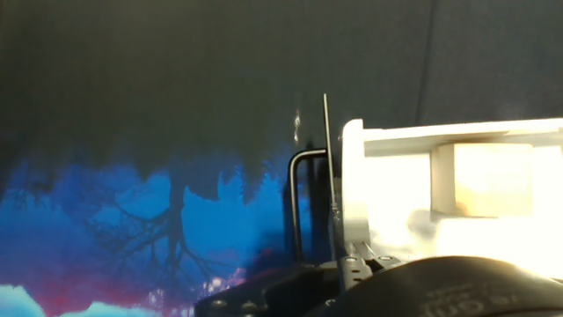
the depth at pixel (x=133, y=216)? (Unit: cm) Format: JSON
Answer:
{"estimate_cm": 40.7}
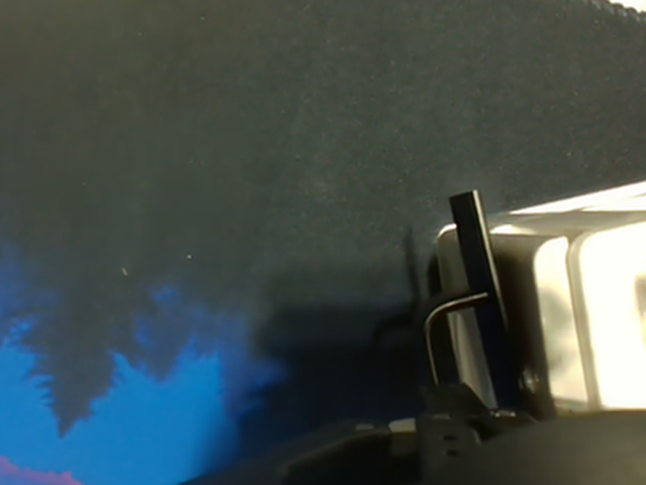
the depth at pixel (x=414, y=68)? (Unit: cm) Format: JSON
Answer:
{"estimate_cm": 40.3}
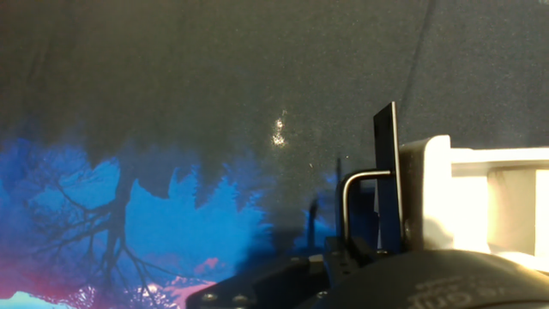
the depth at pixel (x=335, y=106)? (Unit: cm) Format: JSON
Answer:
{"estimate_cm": 37.4}
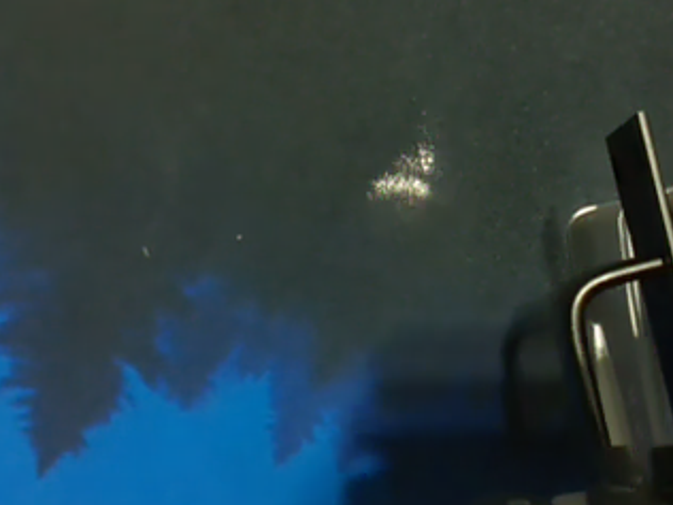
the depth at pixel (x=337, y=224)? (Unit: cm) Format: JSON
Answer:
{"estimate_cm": 38.7}
